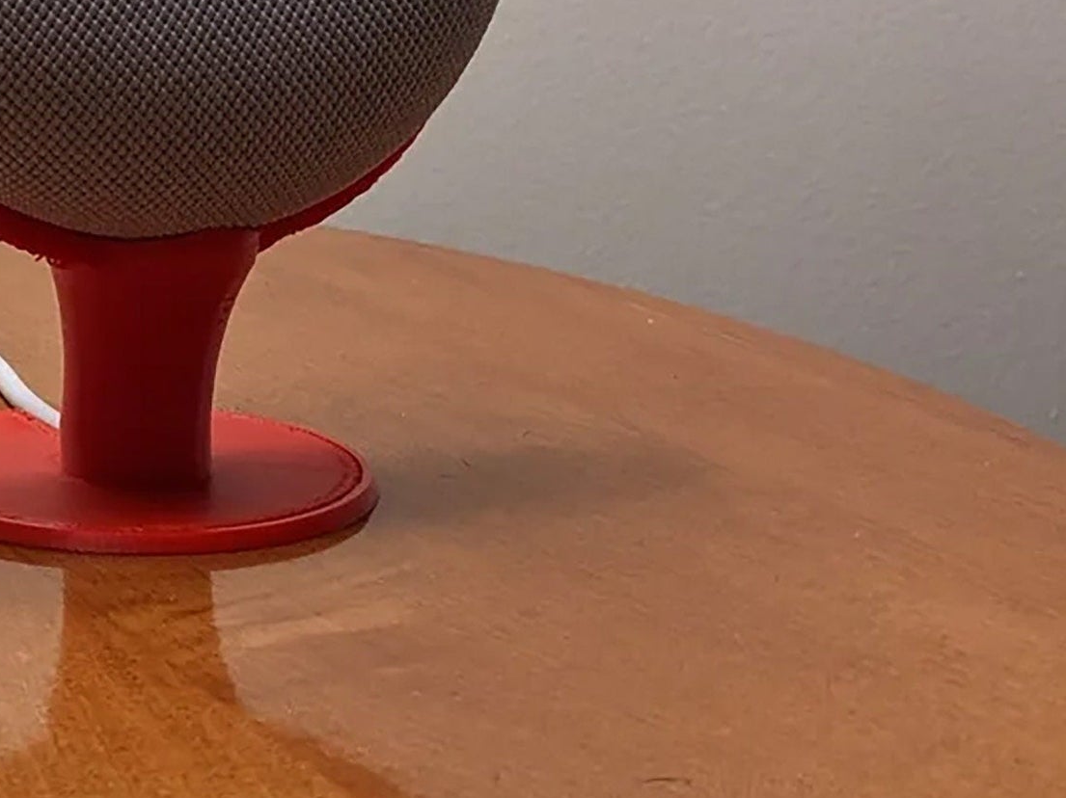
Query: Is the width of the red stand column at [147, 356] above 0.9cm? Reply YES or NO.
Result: YES.
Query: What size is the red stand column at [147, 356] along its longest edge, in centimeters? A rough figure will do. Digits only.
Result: 3
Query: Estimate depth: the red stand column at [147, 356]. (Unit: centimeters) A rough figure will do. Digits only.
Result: 41
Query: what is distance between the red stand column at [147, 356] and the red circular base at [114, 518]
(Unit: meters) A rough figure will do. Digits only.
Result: 0.02
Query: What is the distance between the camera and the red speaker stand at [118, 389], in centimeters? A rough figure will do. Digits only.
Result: 41
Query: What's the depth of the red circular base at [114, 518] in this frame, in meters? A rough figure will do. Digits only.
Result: 0.40
